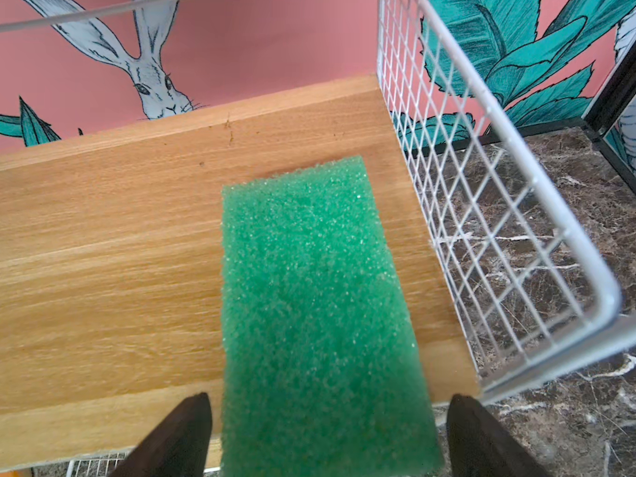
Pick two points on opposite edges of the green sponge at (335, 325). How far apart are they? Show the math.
Physical size ≈ 6.5 cm
Opposite edges: (225, 349), (407, 311)
Size in the image = √((407 − 225)² + (349 − 311)²) = 186 px
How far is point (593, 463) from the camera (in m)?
0.294
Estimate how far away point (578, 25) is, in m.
0.428
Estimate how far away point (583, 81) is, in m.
0.496
